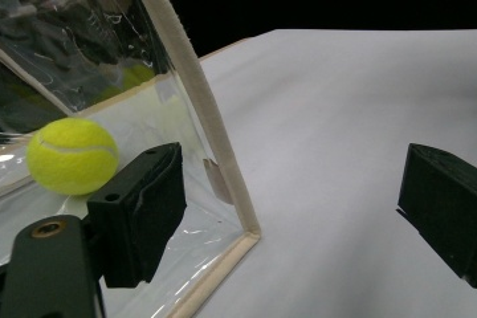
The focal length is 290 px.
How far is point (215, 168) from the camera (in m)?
0.172
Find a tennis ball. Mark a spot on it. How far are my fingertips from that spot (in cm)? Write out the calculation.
Where the fingertips would meet: pixel (298, 164), depth: about 11.2 cm
Tennis ball: pixel (73, 154), depth: about 21.9 cm
Forward = object depth - fingertip depth = 21.9 - 11.2 = 10.7 cm
Right of the fingertips: about -16.3 cm
Down from the fingertips: about -0.6 cm
Total distance = sqrt(forward^2 + right^2 + down^2) = sqrt(10.7^2 + (-16.3)^2 + (-0.6)^2) = 19.5 cm
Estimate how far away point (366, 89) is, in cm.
35.8
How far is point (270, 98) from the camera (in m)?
0.373
